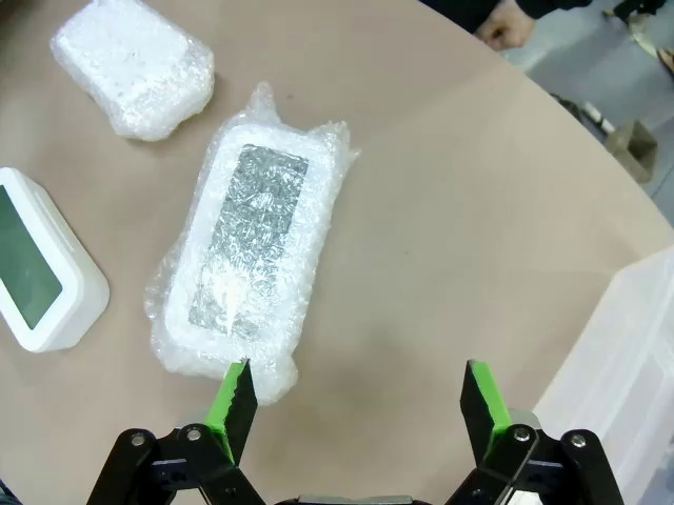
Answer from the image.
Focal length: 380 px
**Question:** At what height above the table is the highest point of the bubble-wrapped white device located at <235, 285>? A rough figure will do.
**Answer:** The top of the bubble-wrapped white device located at <235, 285> is 5cm above the table.

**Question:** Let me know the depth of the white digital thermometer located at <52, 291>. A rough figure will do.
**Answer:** By my estimate, the white digital thermometer located at <52, 291> is 19cm from the camera.

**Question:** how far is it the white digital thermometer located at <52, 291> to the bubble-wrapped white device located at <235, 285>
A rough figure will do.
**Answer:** In the real scene, the white digital thermometer located at <52, 291> and the bubble-wrapped white device located at <235, 285> are separated by 12cm, point to point.

